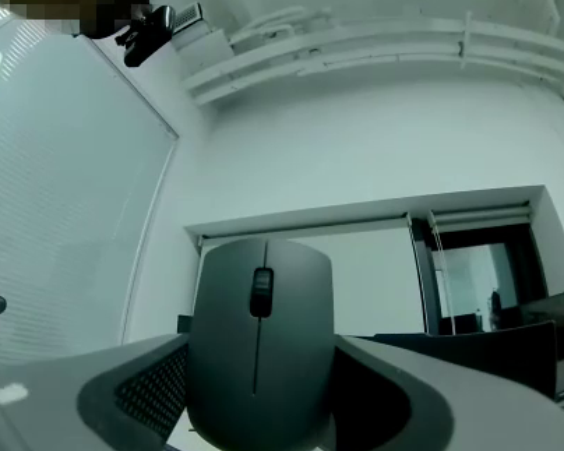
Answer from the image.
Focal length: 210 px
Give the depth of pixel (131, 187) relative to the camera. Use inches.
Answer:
From the viewpoint of this photo, pixel (131, 187) is 37.2 inches away.
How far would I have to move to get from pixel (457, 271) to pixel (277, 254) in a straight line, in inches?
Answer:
Pixel (457, 271) and pixel (277, 254) sit about 55.0 inches from each other.
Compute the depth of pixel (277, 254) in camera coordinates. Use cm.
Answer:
In camera coordinates, pixel (277, 254) has a depth of 9.9 centimetres.
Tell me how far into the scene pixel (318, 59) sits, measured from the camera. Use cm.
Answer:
Pixel (318, 59) sits 120.4 centimetres from the camera.
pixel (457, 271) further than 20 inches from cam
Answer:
yes
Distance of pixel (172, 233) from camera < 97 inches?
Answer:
yes
